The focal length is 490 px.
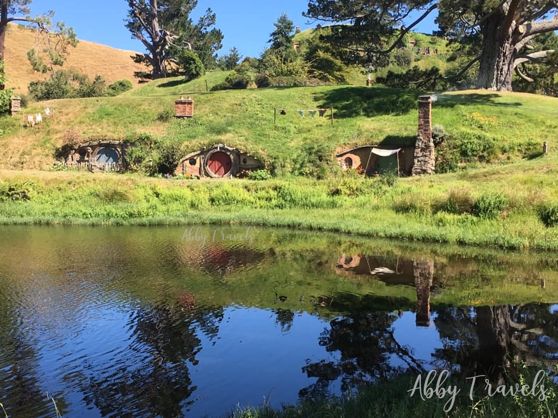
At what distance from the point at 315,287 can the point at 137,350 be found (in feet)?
19.9

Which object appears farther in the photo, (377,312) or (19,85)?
(19,85)

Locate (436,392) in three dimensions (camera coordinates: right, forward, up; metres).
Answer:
(2.37, 7.34, -2.75)

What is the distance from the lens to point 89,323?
1123 cm

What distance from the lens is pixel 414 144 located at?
1334 inches

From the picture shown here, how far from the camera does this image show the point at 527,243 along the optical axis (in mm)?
18328

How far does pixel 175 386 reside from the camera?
332 inches

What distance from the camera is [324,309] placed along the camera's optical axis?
12.5 meters

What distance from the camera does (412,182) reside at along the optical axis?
1096 inches

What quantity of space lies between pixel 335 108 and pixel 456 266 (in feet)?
95.5

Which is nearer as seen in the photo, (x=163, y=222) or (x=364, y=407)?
(x=364, y=407)

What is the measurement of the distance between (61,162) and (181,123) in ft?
33.3

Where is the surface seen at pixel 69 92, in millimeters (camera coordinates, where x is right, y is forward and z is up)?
(-26488, 61906, 14732)

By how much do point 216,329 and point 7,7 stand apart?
164ft

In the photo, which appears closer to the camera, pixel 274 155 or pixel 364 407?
pixel 364 407

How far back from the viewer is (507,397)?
7125 millimetres

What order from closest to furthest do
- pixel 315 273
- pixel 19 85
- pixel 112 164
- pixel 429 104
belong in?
pixel 315 273 → pixel 429 104 → pixel 112 164 → pixel 19 85

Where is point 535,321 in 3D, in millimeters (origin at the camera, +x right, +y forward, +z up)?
(5784, 11062, -2554)

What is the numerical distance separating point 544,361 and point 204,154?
96.2 ft

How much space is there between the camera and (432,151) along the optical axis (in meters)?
32.4

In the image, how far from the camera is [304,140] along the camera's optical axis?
37.7m

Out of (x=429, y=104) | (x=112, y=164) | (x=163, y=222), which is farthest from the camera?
(x=112, y=164)

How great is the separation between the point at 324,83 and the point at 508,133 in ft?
76.9
